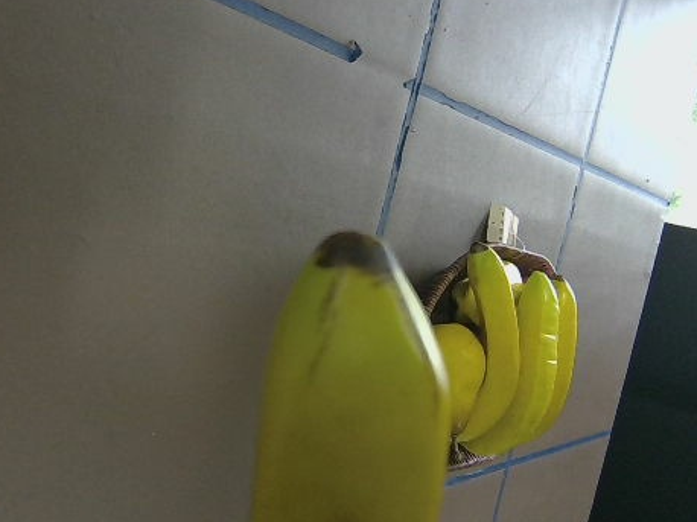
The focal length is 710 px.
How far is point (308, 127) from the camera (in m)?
0.53
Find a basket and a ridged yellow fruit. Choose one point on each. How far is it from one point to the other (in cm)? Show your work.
Basket: pixel (437, 303), depth ≈ 64.9 cm
Ridged yellow fruit: pixel (461, 352), depth ≈ 60.9 cm
Gap in the image plane ≈ 3.7 cm
Depth gap = 64.9 − 60.9 = 4.0 cm
Straight-line distance = √(gap in the image plane² + depth gap²) = √(3.7² + 4.0²) = 5.4 cm
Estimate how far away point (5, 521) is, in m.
0.40
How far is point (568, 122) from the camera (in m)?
0.85
